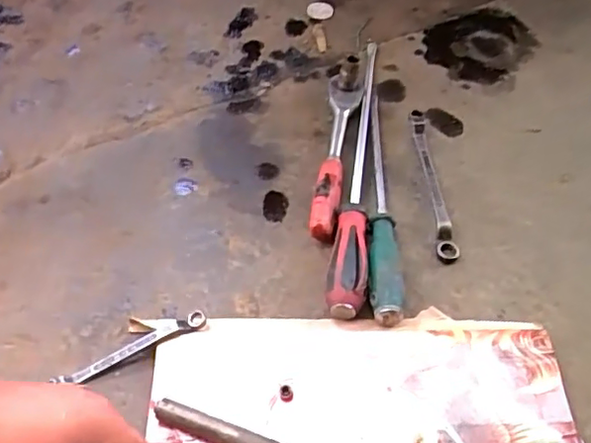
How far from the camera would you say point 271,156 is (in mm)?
671

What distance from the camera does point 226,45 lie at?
0.835 metres

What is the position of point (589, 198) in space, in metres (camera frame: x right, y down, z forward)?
(0.309, -0.024, 0.626)

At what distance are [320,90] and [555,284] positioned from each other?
35.4cm

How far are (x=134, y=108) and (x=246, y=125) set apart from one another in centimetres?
15.7

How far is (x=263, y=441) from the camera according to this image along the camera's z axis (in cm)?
45.2

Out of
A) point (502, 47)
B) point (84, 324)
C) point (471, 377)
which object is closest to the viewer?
point (471, 377)

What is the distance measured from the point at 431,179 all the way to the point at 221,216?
224 mm

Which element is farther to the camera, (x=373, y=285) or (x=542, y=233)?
(x=542, y=233)

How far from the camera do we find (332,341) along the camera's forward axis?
1.690 ft

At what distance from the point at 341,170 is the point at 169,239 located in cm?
18.9

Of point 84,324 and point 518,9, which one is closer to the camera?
point 84,324

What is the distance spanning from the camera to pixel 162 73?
80.4 cm

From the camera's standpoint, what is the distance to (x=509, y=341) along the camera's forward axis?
0.504 metres

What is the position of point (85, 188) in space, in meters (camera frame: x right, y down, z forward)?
(-0.219, -0.035, 0.620)

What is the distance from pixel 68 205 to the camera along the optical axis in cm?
61.4

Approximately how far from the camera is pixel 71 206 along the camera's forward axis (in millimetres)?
614

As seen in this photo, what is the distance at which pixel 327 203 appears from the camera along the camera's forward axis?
585 mm

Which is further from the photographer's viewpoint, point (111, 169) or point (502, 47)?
point (502, 47)

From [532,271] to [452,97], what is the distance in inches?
10.15

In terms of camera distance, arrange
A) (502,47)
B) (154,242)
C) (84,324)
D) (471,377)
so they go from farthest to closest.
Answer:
(502,47) > (154,242) > (84,324) > (471,377)

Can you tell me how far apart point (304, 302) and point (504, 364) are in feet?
0.580

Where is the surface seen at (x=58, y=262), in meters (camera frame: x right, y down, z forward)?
(-0.231, 0.040, 0.582)
